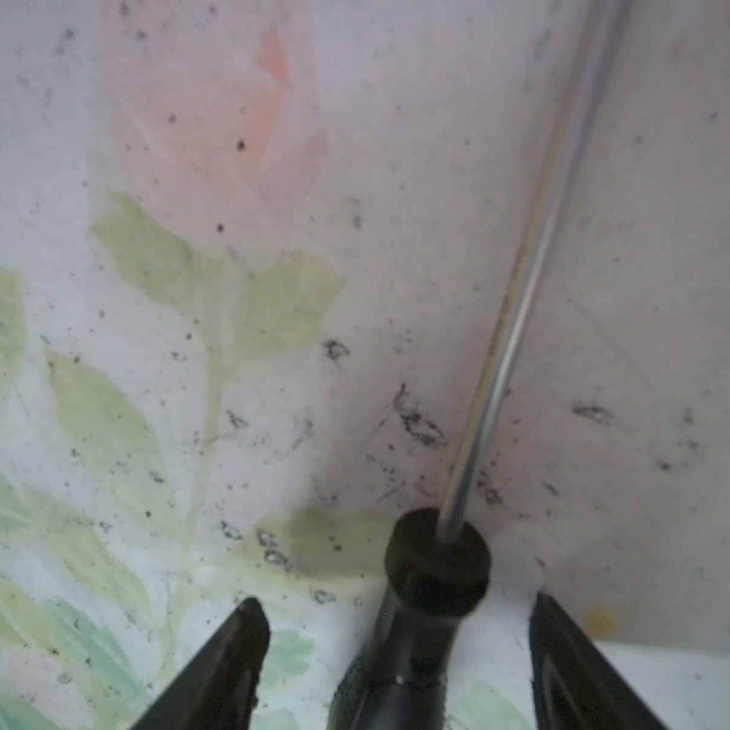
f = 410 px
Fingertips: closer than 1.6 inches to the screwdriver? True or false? true
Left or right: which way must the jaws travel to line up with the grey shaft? right
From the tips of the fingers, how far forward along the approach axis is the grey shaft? 0.2 inches
